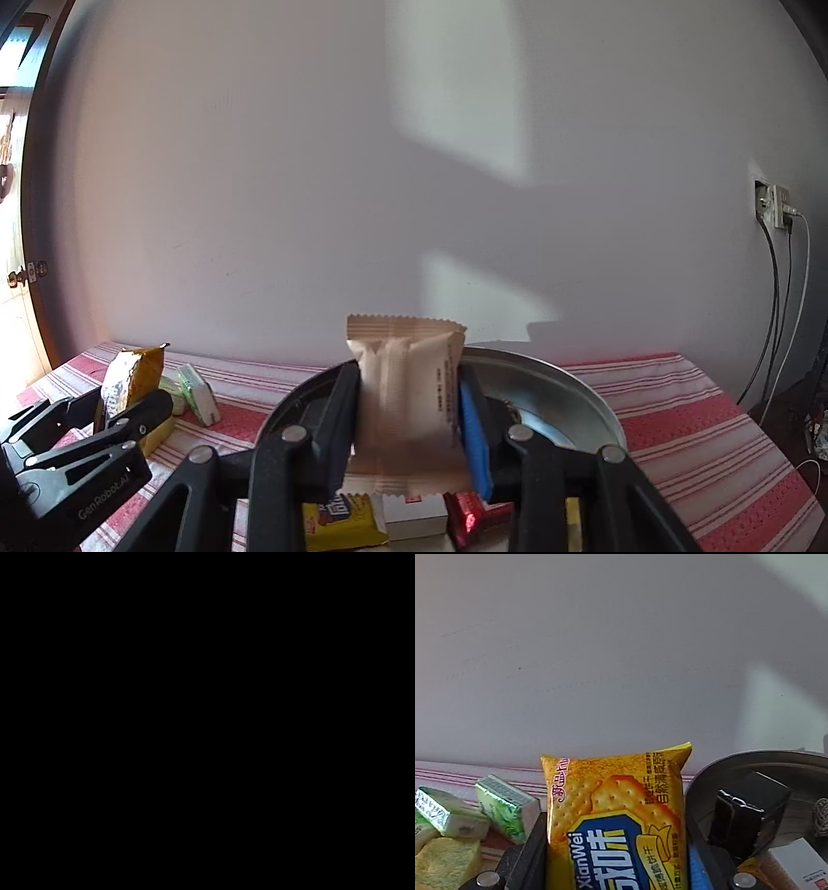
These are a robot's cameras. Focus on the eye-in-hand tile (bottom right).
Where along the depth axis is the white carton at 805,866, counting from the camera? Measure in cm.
18.8 centimeters.
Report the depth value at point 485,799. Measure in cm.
26.0 centimeters.
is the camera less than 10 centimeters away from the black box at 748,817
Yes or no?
No.
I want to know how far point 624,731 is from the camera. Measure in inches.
15.4 inches.
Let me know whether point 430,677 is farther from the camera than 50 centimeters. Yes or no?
No.
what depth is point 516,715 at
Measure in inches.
15.4 inches.
